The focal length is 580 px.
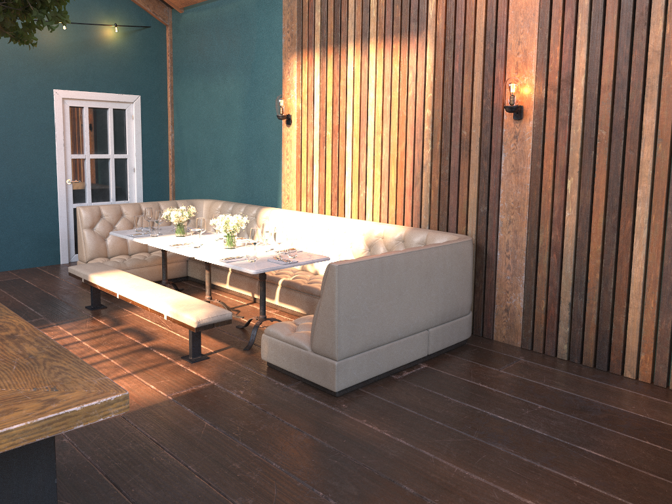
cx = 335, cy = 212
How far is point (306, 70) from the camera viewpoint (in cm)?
615

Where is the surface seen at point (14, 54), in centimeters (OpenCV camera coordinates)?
(-380, -188, 687)

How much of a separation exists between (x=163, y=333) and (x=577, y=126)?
362 cm

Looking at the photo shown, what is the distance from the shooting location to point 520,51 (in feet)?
14.6

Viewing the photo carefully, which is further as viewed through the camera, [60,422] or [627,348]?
[627,348]

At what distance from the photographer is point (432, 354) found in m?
4.34

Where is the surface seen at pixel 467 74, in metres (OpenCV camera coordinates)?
(1.08, -1.14, 4.77)

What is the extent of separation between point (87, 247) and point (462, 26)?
4482mm

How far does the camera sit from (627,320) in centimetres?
406

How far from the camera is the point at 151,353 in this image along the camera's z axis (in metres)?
4.37

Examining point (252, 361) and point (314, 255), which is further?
point (314, 255)

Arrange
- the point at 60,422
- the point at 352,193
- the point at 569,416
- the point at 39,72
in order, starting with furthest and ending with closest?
the point at 39,72
the point at 352,193
the point at 569,416
the point at 60,422

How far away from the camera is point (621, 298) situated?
4.02 meters

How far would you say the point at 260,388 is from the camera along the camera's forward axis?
3778mm

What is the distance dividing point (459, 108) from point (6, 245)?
5599 millimetres

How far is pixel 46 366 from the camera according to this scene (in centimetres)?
151

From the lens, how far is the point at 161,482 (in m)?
2.71

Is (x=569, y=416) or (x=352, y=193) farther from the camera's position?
(x=352, y=193)

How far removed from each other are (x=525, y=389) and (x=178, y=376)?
2317 mm

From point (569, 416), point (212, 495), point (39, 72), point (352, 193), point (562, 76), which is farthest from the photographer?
point (39, 72)

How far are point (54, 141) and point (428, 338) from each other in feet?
18.0

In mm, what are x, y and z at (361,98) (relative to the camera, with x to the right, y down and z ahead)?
(245, -1104, 5621)

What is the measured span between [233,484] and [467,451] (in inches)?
47.6
